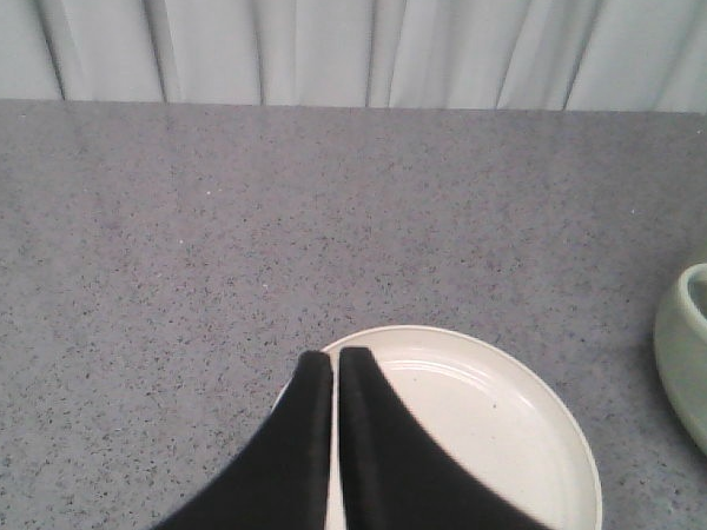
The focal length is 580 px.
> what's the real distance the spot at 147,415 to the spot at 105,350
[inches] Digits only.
2.7
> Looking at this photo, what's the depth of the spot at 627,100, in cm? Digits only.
71.2
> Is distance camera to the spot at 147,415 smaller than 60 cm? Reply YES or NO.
YES.
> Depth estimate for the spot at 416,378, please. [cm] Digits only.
40.7
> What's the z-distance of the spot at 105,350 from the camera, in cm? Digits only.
43.0
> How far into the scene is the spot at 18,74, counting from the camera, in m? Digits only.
0.670
